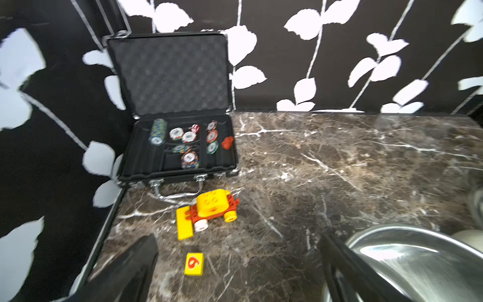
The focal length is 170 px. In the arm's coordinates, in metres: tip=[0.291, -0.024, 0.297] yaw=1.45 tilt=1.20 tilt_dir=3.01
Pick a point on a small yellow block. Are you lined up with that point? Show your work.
Small yellow block: pixel (193, 264)
Where the gripper would land if lowered straight down: (234, 287)
Offset right in the picture ≈ -0.072 m
Offset up in the picture ≈ 0.028 m
Picture right, in the arm's axes = (cos(yaw), sin(yaw)) = (cos(1.45), sin(1.45)) = (0.121, 0.993)
Picture up, in the arm's axes = (-sin(yaw), cos(yaw)) = (-0.993, 0.121)
Move = offset right × picture right + offset up × picture up = -0.072 × (0.121, 0.993) + 0.028 × (-0.993, 0.121) = (-0.037, -0.068) m
New position = tip + move = (0.291, -0.024) + (-0.037, -0.068) = (0.254, -0.092) m
Distance to move = √((-0.037)² + (-0.068)²) = 0.077 m
Lined up (within 0.02 m)? 0.077 ≥ 0.02, so no
